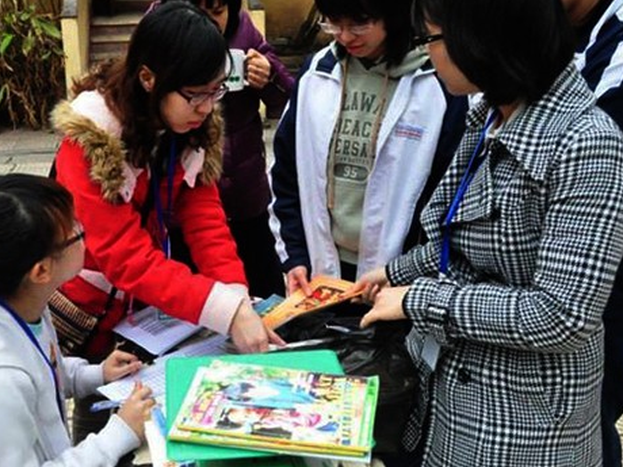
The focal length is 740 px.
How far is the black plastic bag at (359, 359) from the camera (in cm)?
144.3
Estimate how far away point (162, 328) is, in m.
1.727
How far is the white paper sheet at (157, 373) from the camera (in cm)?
155.2
